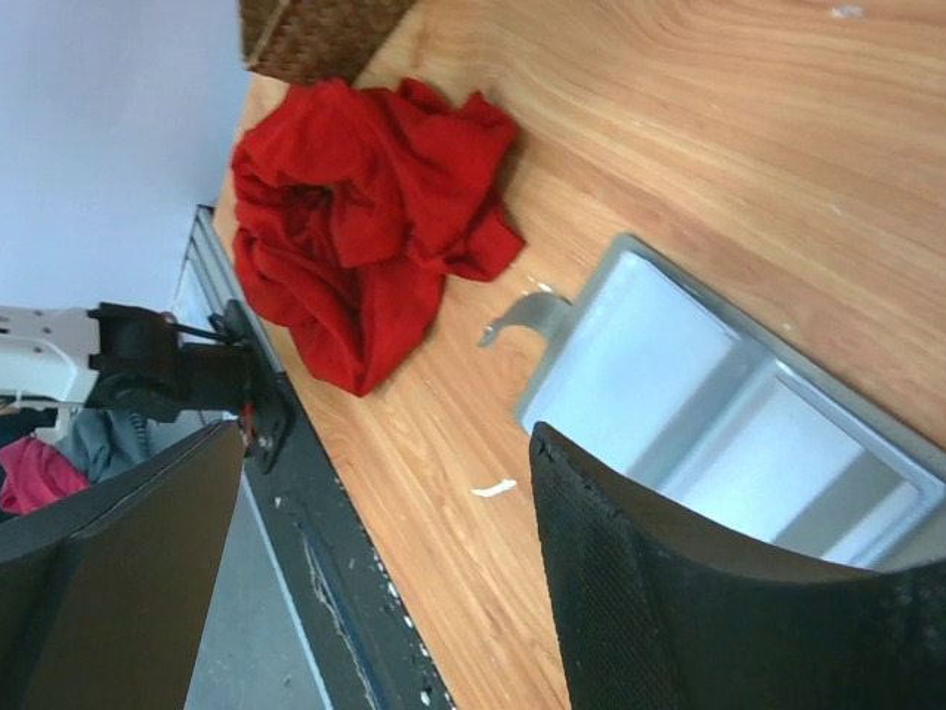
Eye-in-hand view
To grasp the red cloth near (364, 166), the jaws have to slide left.
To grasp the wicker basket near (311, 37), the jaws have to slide left.
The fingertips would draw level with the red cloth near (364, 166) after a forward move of 25.4cm.
